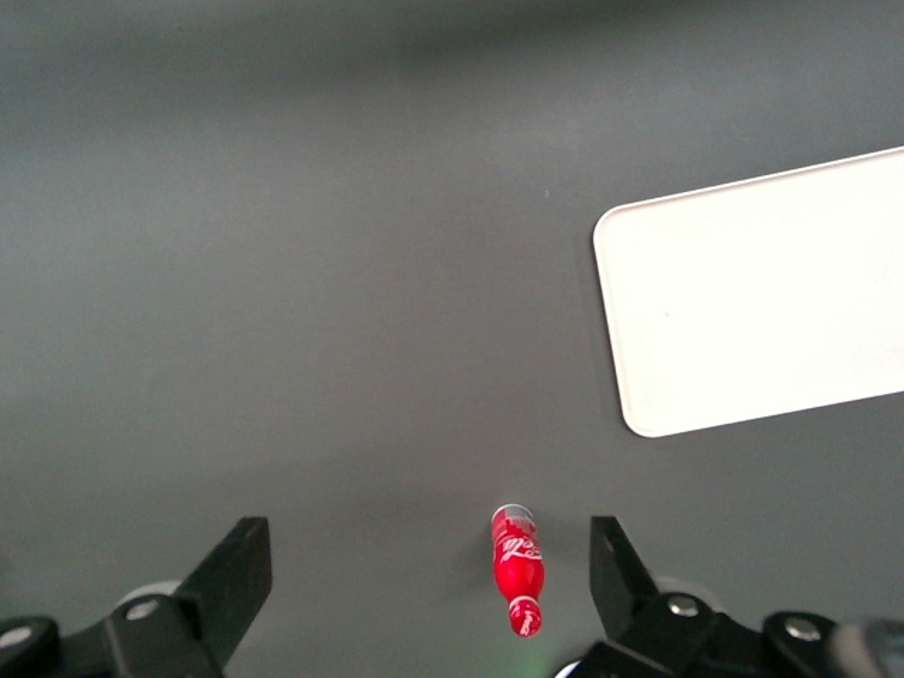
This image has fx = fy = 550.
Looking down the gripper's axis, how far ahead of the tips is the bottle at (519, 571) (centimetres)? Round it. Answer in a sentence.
The fingertips would draw level with the bottle at (519, 571) after a forward move of 35 centimetres.
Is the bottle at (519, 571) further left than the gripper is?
No.
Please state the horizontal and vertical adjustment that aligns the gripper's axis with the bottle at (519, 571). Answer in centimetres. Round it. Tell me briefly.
Move the gripper 7 centimetres right and 22 centimetres down.
